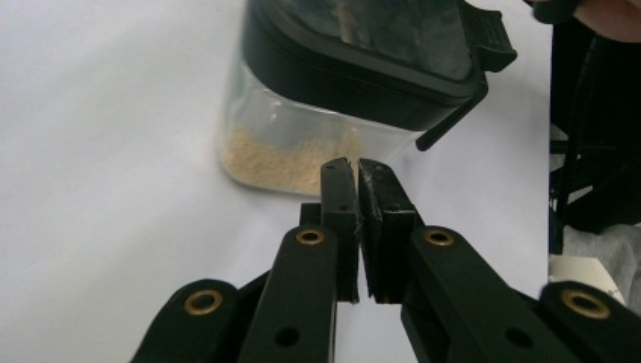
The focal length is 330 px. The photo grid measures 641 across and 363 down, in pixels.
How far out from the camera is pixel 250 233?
0.14 m

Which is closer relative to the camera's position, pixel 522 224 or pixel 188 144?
pixel 188 144

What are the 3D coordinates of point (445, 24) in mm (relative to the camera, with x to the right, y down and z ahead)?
(43, -54, 112)

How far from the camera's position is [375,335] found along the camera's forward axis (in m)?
0.14

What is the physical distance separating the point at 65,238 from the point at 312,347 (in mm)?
114

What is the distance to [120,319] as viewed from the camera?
0.11m

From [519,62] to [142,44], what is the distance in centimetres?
30.5

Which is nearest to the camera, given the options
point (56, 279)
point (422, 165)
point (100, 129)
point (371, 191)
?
point (371, 191)

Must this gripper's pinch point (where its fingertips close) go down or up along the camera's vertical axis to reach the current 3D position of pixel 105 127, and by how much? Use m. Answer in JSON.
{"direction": "up", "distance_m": 0.025}

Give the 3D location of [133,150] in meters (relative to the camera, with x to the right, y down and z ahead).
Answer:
(-0.079, -0.013, 0.138)

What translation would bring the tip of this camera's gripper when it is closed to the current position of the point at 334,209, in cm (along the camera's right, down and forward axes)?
(-0.6, 0.5, -3.1)

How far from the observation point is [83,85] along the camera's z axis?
0.14m

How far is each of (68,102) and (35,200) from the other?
0.145 feet

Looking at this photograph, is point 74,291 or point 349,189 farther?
point 74,291

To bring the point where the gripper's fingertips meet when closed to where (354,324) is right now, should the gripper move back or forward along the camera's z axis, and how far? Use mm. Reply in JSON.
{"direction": "forward", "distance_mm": 31}

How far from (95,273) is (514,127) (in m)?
0.28

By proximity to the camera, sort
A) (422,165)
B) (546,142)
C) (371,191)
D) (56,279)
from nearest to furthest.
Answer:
1. (371,191)
2. (56,279)
3. (422,165)
4. (546,142)

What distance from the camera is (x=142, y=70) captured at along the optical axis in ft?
0.51

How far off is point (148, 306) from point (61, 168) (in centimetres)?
6.3

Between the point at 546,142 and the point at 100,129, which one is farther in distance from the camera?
the point at 546,142

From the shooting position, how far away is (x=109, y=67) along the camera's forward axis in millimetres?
149

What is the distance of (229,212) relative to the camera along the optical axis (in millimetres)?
143

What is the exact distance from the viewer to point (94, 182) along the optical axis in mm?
127

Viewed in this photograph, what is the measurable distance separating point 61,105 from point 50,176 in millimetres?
32

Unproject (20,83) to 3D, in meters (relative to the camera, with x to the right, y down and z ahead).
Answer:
(-0.121, -0.040, 0.132)

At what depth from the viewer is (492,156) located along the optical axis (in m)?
0.23

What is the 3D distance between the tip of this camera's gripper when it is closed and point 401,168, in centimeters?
8.9
